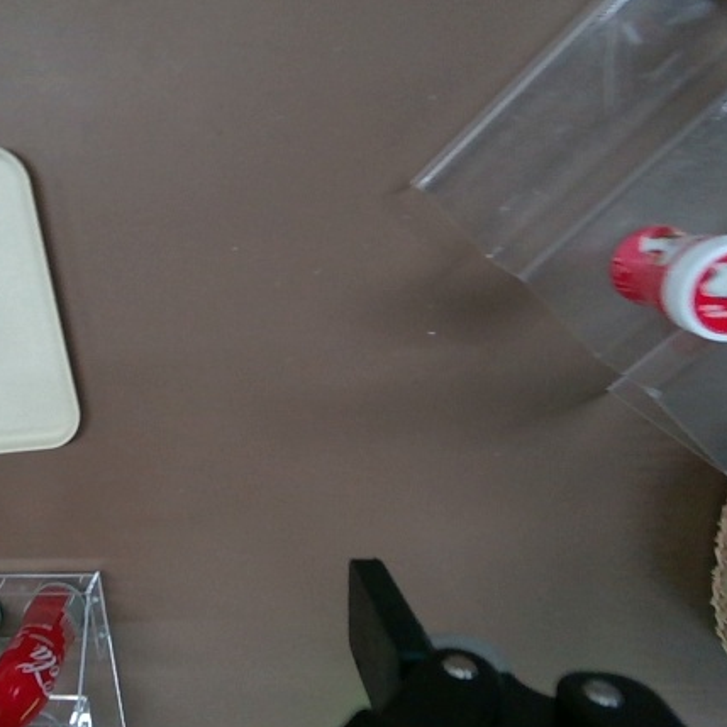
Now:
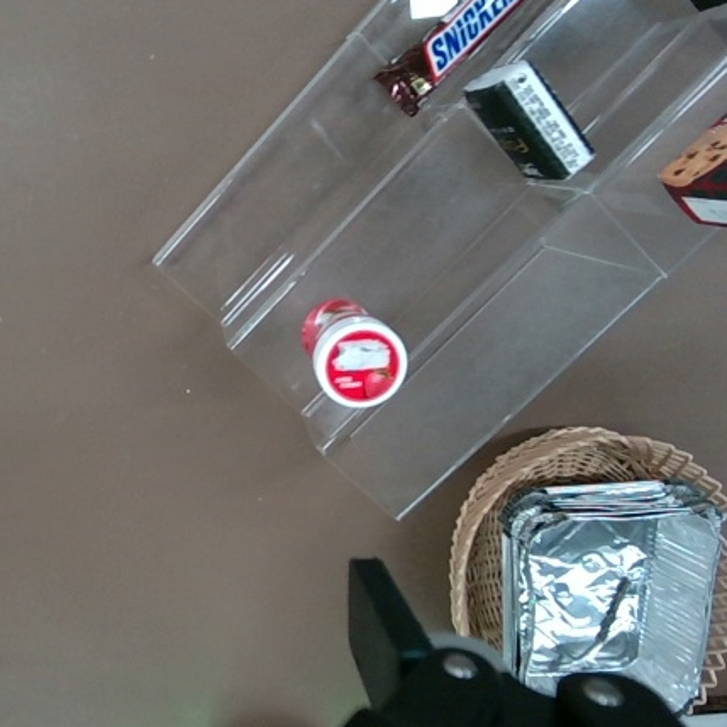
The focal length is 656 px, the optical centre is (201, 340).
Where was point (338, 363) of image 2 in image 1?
[708, 288]
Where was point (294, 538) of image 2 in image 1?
[530, 497]
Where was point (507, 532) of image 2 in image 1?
out of view
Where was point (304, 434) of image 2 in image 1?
[556, 385]
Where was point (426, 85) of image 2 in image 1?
out of view
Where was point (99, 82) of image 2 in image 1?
out of view
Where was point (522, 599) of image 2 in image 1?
out of view
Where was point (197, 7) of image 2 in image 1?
out of view
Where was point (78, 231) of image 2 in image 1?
[330, 153]
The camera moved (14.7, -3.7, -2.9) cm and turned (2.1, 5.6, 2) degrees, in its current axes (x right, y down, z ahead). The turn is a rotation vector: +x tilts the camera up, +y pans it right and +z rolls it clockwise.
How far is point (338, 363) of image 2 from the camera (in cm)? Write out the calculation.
Same point in image 1: (708, 288)
Lens distortion: too large to triangulate
Depth by eye ≈ 39.2 cm
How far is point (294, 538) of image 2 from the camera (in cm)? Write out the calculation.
Same point in image 1: (530, 497)
Lens distortion: small
Corrected for the turn = (530, 497) rotated by (-2.1, -5.6, -2) degrees = (461, 505)
Shift in x = 461 − 294 = 167 px
Pixels from centre = 461 − 201 = 260 px
Depth = (focal length × move right − pixels from centre × move ahead) / shift = (656 × 14.7 − 260 × (-2.9)) / 167 = (9643.2 − (-754)) / 167 = 10397.2 / 167 = 62.3 cm
